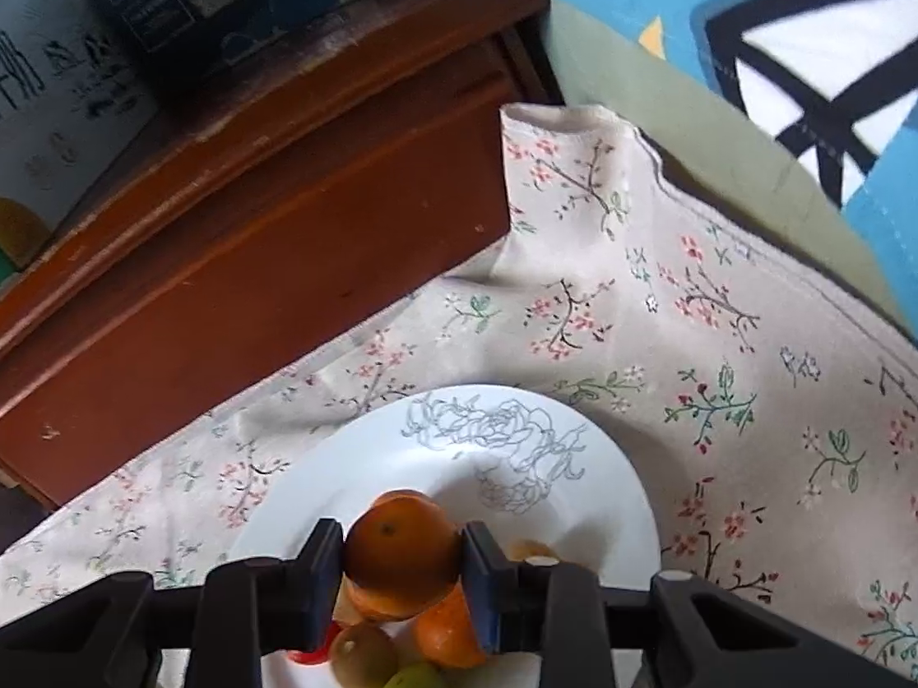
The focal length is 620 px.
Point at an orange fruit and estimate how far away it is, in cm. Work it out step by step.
Pixel: (404, 548)
Edge pixels: (402, 494), (402, 612)
Size in pixels = 612 - 494 = 118 px
Actual size ≈ 2.8 cm
Distance from the camera = focal length × actual size / size in pixels = 620 × 2.8 / 118 = 14.7 cm
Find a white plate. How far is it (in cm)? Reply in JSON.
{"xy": [509, 459], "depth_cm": 26.8}
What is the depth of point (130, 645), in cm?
7.3
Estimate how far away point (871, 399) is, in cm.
14.2
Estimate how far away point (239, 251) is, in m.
0.331
